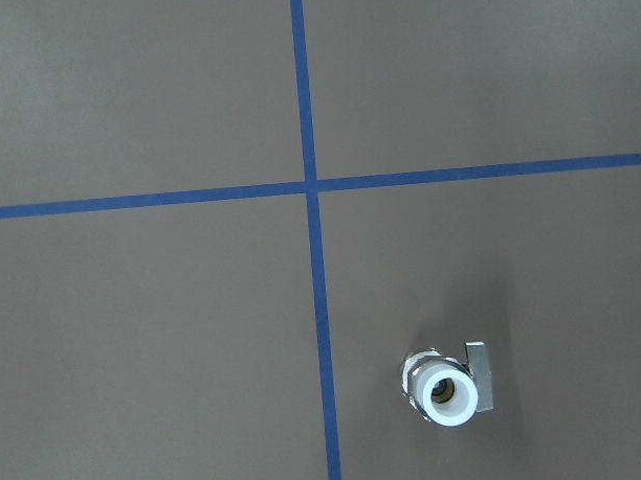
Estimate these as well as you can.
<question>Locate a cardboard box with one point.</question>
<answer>I can't find the cardboard box in this picture.</answer>
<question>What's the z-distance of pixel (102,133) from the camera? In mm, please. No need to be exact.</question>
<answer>398 millimeters.</answer>
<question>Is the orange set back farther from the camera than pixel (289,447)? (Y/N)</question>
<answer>This photo doesn't show any orange.</answer>
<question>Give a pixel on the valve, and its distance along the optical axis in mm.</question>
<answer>(445,385), 315 millimeters</answer>
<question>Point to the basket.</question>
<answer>I can't spot any basket.</answer>
